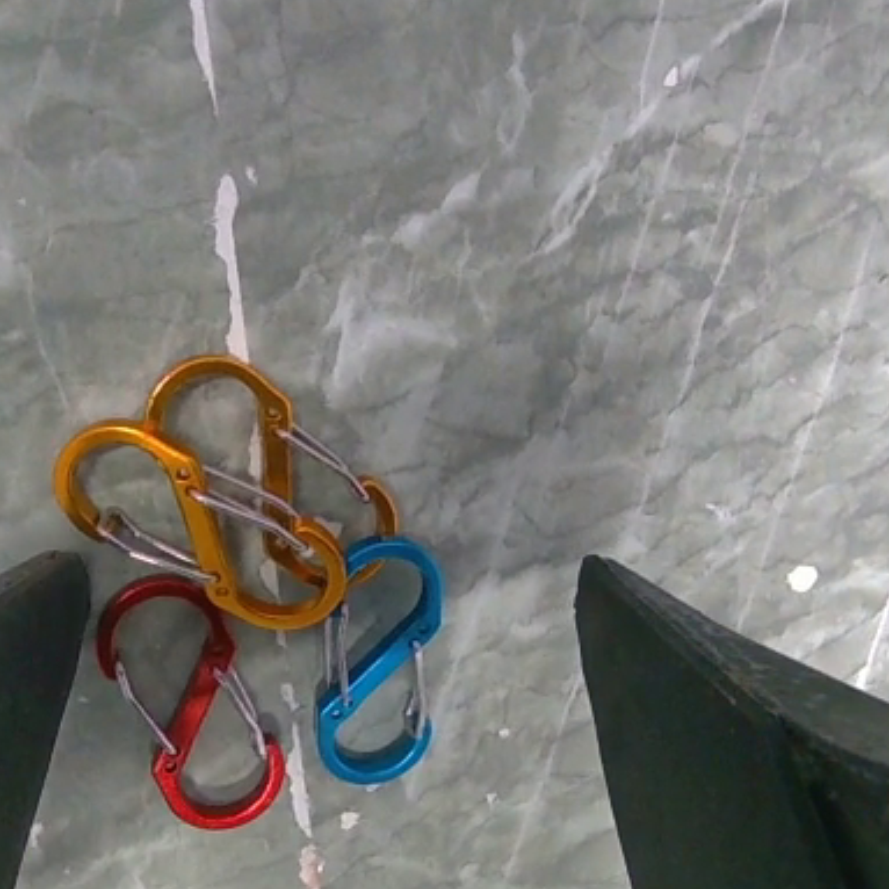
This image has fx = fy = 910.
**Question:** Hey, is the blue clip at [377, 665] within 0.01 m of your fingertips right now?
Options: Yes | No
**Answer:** No

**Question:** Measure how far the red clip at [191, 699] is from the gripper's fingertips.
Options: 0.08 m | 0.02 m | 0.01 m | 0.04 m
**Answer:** 0.04 m

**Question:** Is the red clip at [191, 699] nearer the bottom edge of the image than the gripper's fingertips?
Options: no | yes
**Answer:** yes

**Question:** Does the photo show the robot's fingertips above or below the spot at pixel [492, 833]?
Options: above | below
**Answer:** above

